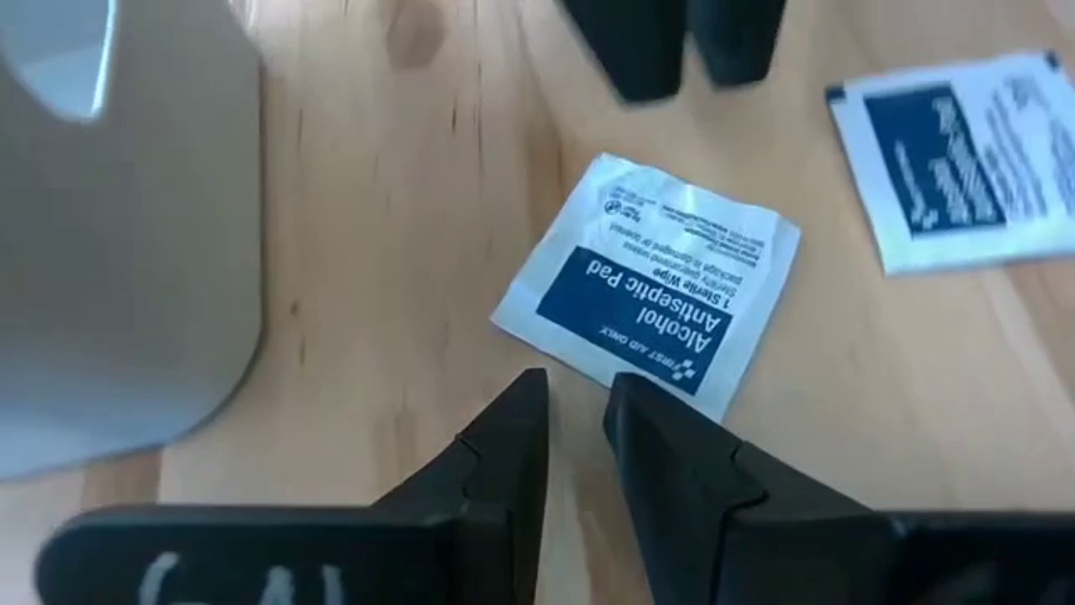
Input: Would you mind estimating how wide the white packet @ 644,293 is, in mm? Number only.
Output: 50
